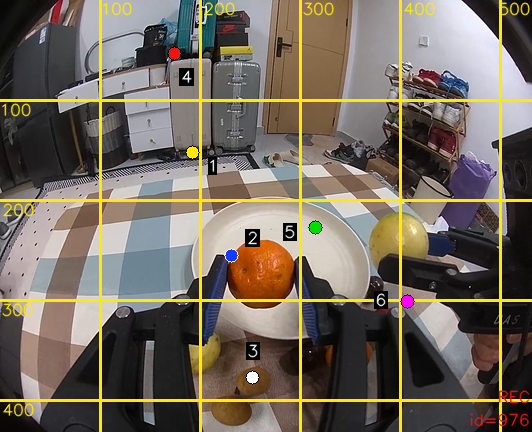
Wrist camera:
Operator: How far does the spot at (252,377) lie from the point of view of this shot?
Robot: 113 mm
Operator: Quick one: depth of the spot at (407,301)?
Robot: 187 mm
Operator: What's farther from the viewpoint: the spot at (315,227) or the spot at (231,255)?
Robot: The spot at (315,227)
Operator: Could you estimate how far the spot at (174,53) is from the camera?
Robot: 1042 mm
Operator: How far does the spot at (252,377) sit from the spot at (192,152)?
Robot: 1573 mm
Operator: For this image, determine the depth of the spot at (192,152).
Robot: 1489 mm
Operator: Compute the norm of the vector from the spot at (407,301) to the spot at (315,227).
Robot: 167 mm
